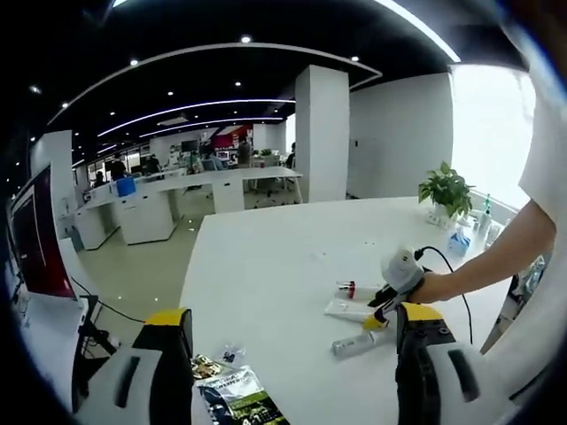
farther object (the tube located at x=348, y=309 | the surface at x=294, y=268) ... The surface at x=294, y=268.
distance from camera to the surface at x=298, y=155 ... 3021 mm.
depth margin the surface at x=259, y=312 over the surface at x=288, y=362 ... 125 mm.
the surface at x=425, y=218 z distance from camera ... 977 mm.
